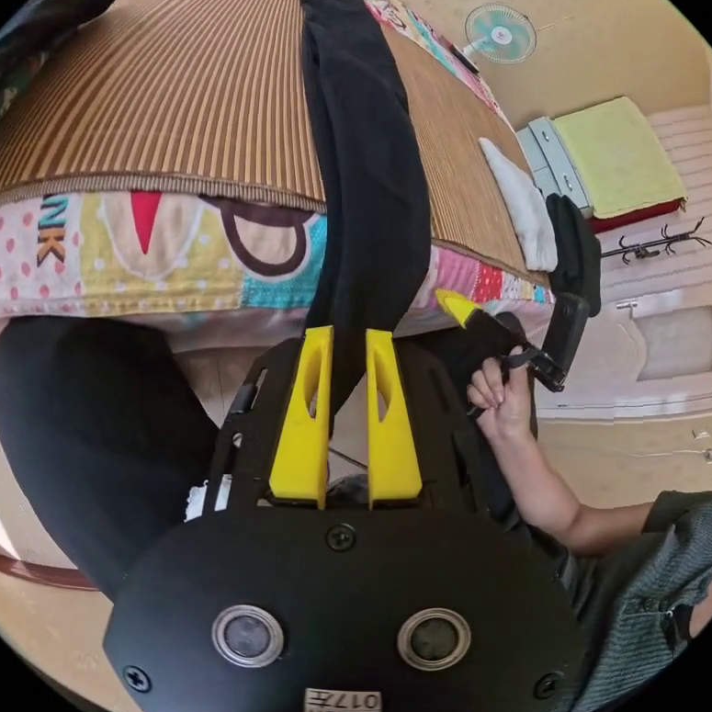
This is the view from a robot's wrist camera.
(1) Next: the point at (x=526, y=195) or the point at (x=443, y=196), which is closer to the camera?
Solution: The point at (x=443, y=196)
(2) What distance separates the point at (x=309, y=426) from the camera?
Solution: 0.078 m
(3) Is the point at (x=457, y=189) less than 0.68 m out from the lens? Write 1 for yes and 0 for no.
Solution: 1
